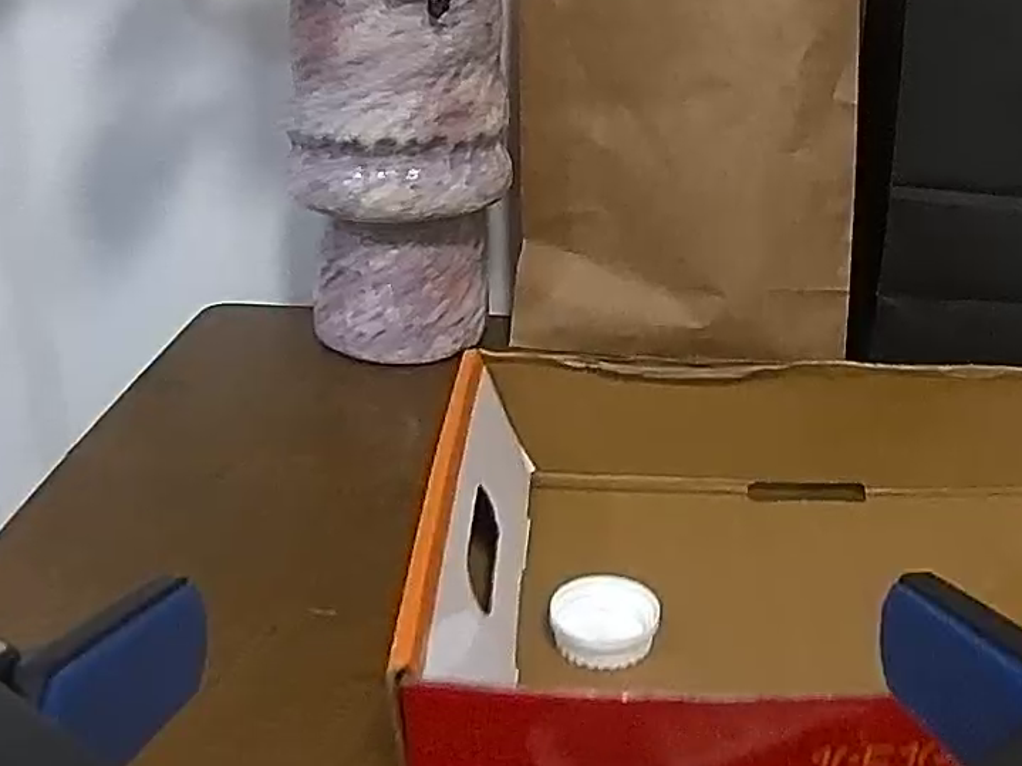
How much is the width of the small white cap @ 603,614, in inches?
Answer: 1.6in
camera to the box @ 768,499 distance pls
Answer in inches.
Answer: 19.4in
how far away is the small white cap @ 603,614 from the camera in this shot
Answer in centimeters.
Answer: 38.6cm
